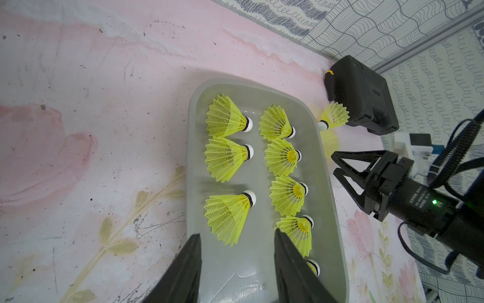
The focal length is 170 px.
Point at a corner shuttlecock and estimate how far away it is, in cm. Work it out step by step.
Location: (225, 121)
Edge pixels: (211, 135), (238, 108)
Size in the image = √((238 - 211)² + (135 - 108)²) = 38 px
Real size ≈ 5.9 cm
Depth = focal length × real size / size in the image = 170 × 5.9 / 38 = 26.4 cm
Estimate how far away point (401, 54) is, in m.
0.611
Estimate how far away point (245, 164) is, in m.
0.302
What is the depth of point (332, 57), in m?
0.607
